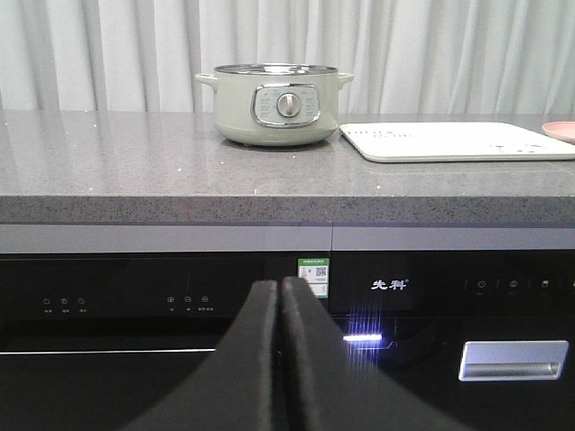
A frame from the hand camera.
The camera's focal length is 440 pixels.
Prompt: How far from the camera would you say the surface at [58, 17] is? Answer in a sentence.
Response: The surface at [58, 17] has a depth from the camera of 1.077 m.

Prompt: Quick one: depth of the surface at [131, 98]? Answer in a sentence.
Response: The range from the camera to the surface at [131, 98] is 1.156 m.

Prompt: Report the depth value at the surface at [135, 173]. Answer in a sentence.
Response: Along the camera's viewing axis, the surface at [135, 173] is 0.669 m out.

